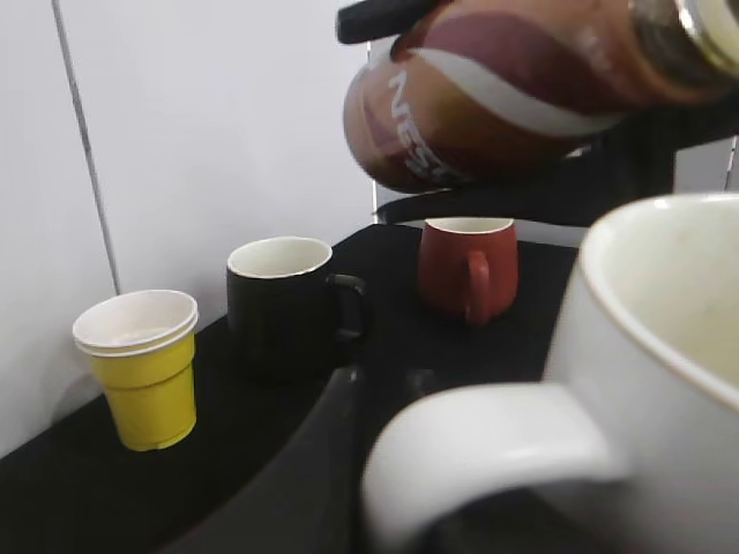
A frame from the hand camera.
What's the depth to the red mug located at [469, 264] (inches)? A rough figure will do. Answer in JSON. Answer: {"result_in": 19}
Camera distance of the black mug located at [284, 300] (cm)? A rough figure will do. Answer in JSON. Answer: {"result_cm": 41}
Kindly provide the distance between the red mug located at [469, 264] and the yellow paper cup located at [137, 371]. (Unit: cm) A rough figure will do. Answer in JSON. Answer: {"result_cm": 27}
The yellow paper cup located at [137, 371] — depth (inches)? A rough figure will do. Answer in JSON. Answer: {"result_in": 13}
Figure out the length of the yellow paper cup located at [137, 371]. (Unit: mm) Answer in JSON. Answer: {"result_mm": 104}
